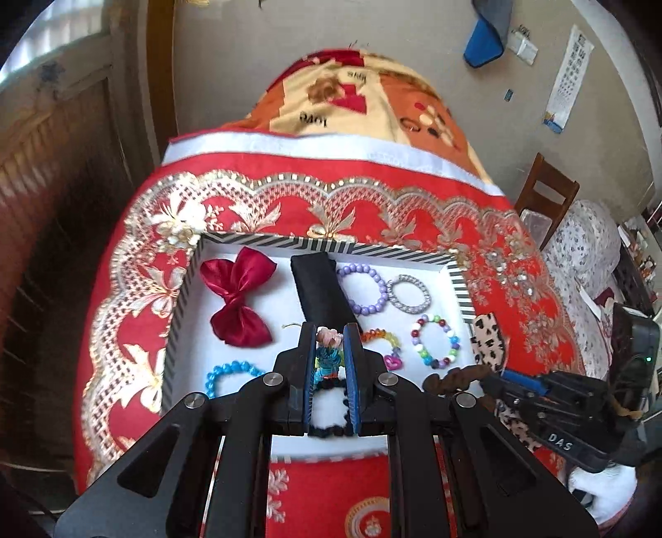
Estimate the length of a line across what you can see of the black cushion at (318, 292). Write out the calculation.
Physical span ≈ 4.5 cm
Endpoints: (299, 300), (339, 285)
Span in the image = √((339 − 299)² + (300 − 285)²) = 43 px
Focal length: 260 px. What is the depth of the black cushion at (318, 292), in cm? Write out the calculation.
Distance from the camera = focal length × physical span / span in the image = 260 × 4.5 / 43 = 27.2 cm
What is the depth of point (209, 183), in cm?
33.1
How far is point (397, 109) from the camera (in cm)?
48.2
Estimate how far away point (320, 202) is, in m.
0.356
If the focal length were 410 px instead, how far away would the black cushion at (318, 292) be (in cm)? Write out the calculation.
Distance from the camera = focal length × physical span / span in the image = 410 × 4.5 / 43 = 42.9 cm
